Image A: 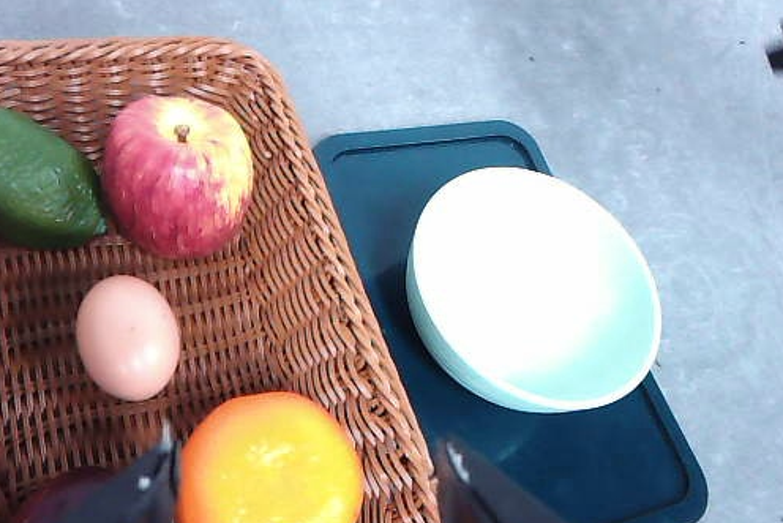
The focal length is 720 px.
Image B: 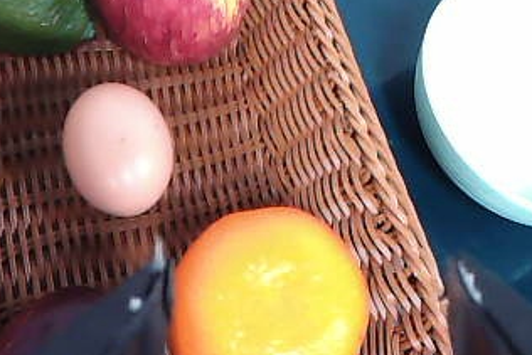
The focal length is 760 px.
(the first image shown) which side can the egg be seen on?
Left

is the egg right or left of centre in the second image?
Left

